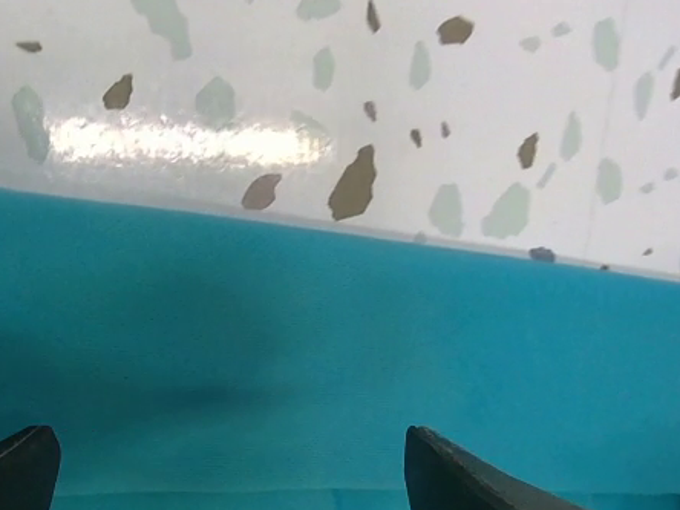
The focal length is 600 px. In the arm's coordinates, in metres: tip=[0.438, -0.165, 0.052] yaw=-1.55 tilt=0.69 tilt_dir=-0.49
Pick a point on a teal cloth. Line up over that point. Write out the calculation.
Teal cloth: pixel (228, 372)
Spot straight below the gripper: (198, 404)
Offset right in the picture ≈ 0.009 m
Offset up in the picture ≈ 0.008 m
Picture right, in the arm's axes = (cos(yaw), sin(yaw)) = (cos(-1.55), sin(-1.55)) = (0.021, -1.000)
Picture up, in the arm's axes = (-sin(yaw), cos(yaw)) = (1.000, 0.021)
Move = offset right * picture right + offset up * picture up = 0.009 * (0.021, -1.000) + 0.008 * (1.000, 0.021) = (0.008, -0.009) m
Target = tip + move = (0.438, -0.165) + (0.008, -0.009) = (0.446, -0.174) m
Length of the move = sqrt(0.008^2 + (-0.009)^2) = 0.012 m
Lined up to begin with (within 0.02 m)? 0.012 < 0.02, so yes
